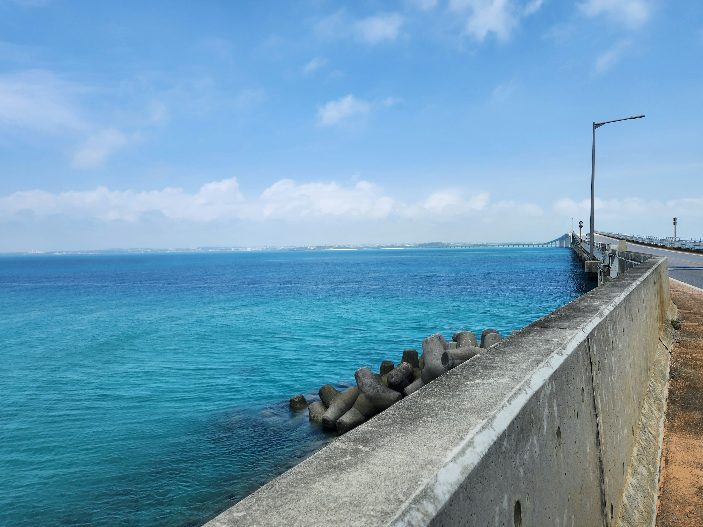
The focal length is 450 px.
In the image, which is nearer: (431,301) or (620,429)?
(620,429)

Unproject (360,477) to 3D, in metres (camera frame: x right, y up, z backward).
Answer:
(0.03, -0.73, -1.55)

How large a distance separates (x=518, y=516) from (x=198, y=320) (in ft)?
89.6

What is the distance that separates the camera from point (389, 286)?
4483cm

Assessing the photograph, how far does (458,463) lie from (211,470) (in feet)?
25.4

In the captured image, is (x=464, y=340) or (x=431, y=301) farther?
(x=431, y=301)

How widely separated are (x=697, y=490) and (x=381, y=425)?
10.2 ft

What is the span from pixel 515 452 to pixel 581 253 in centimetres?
5945

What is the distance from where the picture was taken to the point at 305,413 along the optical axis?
10642 millimetres

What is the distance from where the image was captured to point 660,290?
8619 mm

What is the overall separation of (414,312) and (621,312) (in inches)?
877

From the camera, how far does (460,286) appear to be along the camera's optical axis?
42.3m

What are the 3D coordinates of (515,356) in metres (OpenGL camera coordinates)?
(1.04, -0.59, -2.86)

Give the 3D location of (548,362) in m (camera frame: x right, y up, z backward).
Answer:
(1.07, -0.54, -2.45)

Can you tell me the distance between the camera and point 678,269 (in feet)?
70.3

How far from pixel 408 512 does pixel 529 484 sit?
0.86 metres

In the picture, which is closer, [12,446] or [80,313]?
[12,446]

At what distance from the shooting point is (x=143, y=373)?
15753 millimetres

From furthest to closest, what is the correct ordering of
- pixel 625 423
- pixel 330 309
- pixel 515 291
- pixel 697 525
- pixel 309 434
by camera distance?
pixel 515 291 > pixel 330 309 > pixel 309 434 > pixel 625 423 > pixel 697 525

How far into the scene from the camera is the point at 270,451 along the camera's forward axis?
8.55m

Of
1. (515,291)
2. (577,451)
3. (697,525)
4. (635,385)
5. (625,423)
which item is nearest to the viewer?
(577,451)

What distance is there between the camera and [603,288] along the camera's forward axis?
6164mm

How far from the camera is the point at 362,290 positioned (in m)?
42.1
